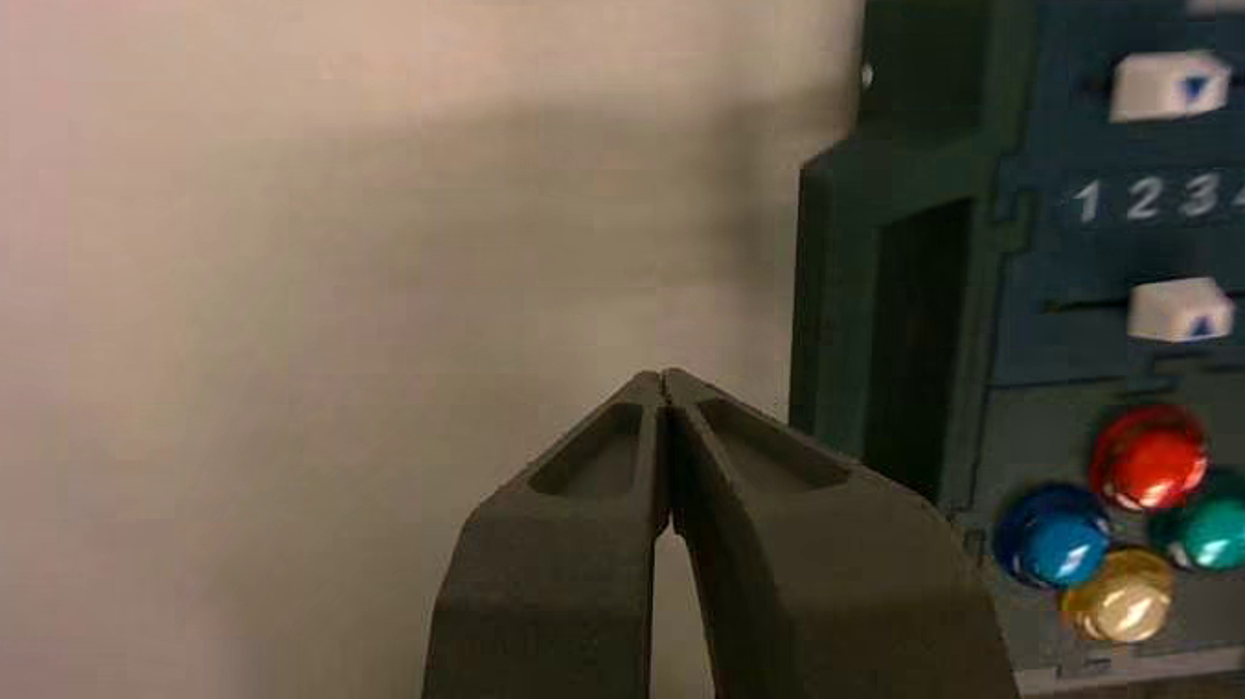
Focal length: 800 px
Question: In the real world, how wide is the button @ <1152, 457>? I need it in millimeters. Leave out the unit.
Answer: 32

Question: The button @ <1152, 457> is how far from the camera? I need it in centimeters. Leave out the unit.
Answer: 21.9

